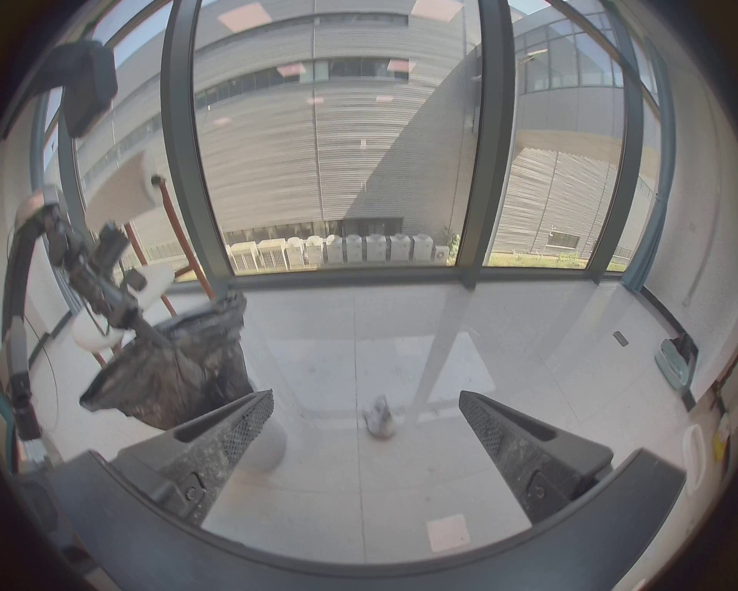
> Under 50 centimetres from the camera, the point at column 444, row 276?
No.
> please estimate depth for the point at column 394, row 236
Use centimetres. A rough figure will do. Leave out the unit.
109
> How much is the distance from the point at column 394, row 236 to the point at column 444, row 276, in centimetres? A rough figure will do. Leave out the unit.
37
